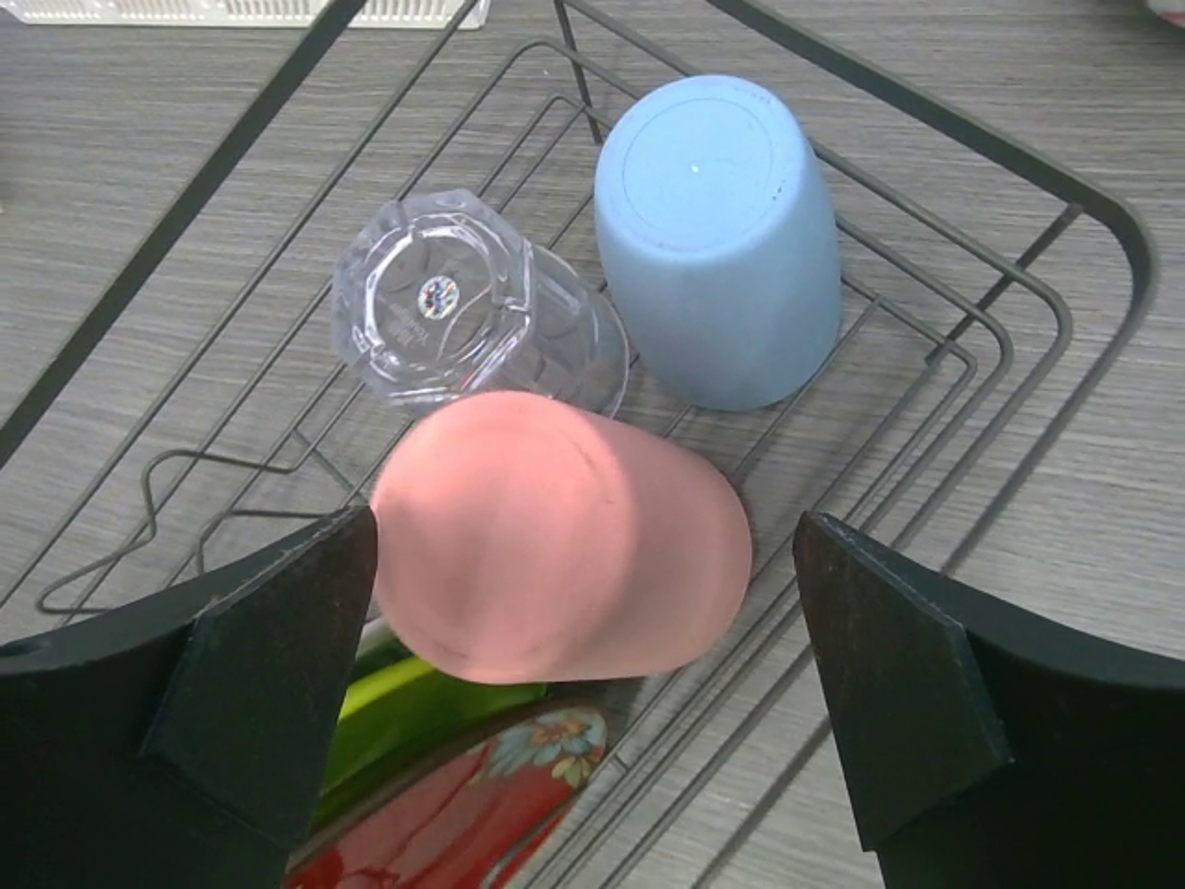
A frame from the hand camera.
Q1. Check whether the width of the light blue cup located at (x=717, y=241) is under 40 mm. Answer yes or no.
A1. No

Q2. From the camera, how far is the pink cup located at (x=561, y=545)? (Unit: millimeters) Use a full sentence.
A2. The z-distance from the camera to the pink cup located at (x=561, y=545) is 141 mm.

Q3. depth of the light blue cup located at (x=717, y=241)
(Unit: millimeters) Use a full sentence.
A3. Measured from the camera, the light blue cup located at (x=717, y=241) is 171 mm away.

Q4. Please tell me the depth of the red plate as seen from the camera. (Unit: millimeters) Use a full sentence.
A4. The red plate is at a depth of 230 mm.

